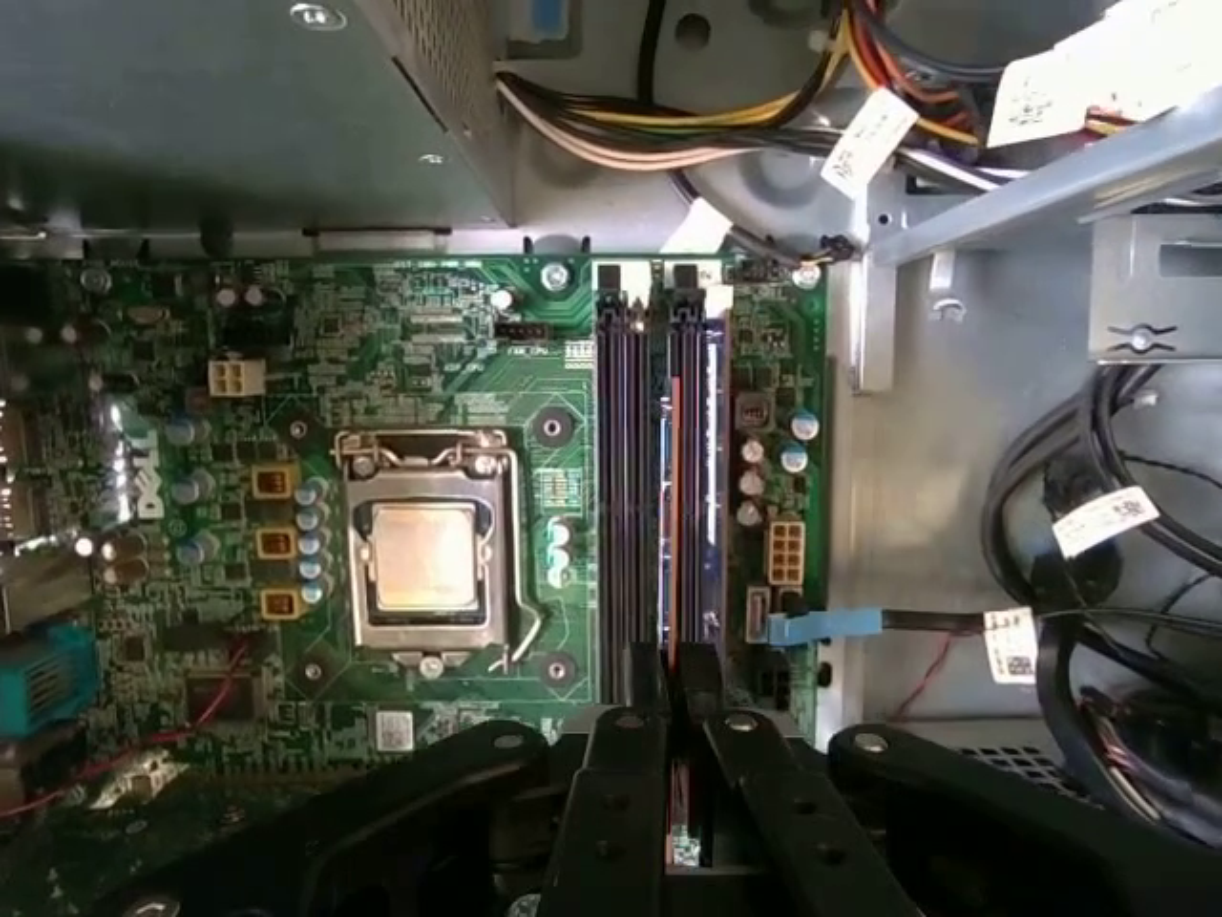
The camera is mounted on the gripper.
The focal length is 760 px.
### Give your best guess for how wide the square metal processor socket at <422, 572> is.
It's about 0.031m across.

